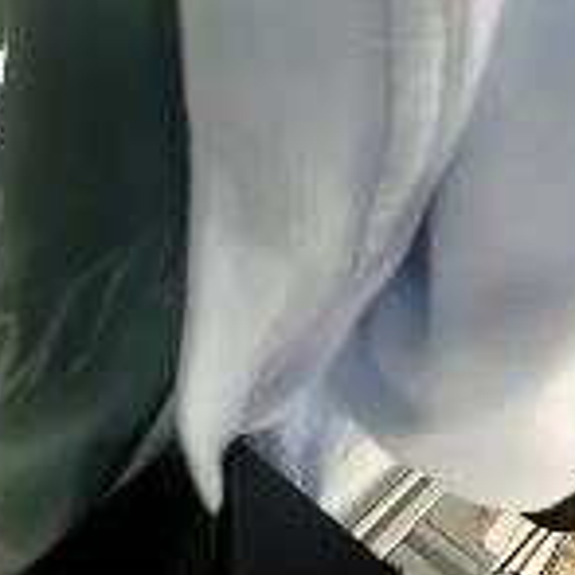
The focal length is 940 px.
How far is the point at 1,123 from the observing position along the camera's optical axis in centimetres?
10.9

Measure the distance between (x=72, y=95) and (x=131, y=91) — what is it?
0.010 meters

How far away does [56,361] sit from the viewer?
14.1 cm

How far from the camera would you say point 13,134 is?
11.1 centimetres

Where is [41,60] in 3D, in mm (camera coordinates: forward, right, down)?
(108, -29, -26)

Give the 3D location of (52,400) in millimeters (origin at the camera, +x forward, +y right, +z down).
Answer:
(146, -37, 18)

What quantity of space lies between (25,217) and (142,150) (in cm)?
2.0

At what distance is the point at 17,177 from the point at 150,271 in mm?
37

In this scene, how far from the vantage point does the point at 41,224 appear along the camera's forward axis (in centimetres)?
12.3

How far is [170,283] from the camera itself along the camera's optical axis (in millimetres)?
154

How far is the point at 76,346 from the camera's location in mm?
143

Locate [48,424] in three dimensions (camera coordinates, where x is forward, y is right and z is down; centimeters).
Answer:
(14.8, -3.8, 2.2)

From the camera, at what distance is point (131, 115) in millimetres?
125

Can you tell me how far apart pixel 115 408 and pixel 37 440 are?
0.057ft

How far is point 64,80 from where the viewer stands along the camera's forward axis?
11.3 centimetres

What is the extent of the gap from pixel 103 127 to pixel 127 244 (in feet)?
0.074

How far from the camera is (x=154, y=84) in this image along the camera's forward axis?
12.6 centimetres
